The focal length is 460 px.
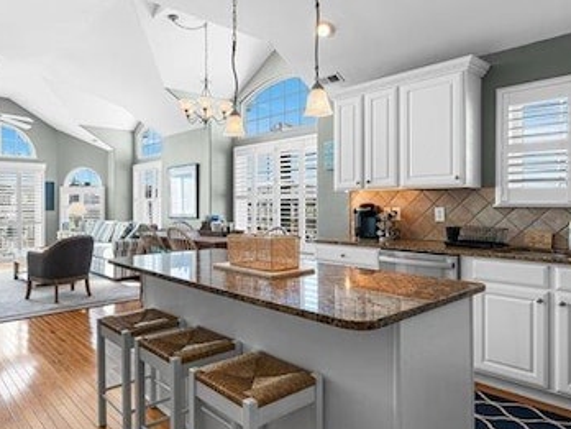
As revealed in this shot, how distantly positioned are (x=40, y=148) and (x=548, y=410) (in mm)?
9892

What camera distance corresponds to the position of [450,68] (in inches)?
146

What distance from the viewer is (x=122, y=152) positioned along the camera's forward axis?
996cm

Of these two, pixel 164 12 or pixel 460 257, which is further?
pixel 164 12

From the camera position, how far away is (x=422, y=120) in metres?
3.89

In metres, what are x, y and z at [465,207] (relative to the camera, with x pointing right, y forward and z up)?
(1.45, 4.04, 0.07)

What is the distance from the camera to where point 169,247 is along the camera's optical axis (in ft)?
21.3

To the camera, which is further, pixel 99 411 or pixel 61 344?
pixel 61 344

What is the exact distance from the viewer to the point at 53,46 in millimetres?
5586

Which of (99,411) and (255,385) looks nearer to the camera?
(255,385)

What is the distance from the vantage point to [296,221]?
6181 mm

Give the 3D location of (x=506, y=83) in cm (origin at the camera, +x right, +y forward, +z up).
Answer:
(168, 378, 104)

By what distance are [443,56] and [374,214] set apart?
1.48 meters

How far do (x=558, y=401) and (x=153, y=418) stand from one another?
249 centimetres

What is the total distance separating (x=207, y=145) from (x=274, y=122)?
127 cm

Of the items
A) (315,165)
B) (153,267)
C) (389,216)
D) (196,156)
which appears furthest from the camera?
(196,156)

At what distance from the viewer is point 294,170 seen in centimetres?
620

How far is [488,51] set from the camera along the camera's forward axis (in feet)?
12.5

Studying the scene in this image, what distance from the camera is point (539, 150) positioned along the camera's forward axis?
3.63m

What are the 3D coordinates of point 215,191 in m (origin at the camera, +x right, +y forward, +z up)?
(-1.13, 7.12, 0.38)

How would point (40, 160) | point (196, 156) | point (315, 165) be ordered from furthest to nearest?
point (40, 160) → point (196, 156) → point (315, 165)

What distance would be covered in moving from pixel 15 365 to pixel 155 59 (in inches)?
155

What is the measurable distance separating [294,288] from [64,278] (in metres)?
4.44
